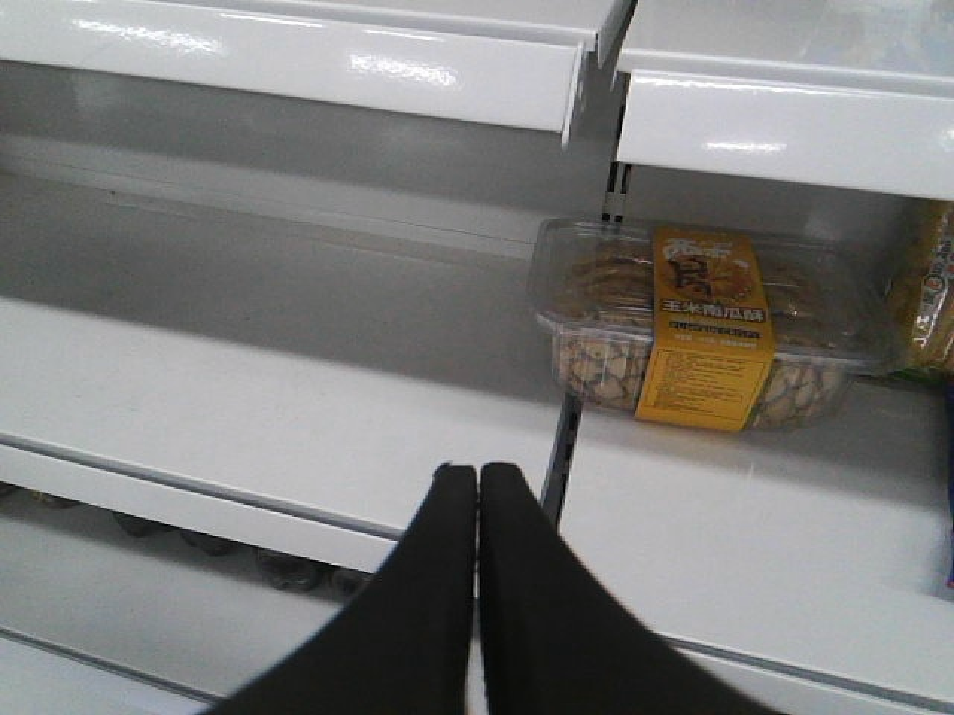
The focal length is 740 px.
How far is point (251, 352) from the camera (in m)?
0.594
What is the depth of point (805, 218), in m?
0.618
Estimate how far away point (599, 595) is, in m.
0.079
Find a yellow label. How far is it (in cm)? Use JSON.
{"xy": [708, 328], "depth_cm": 46.9}
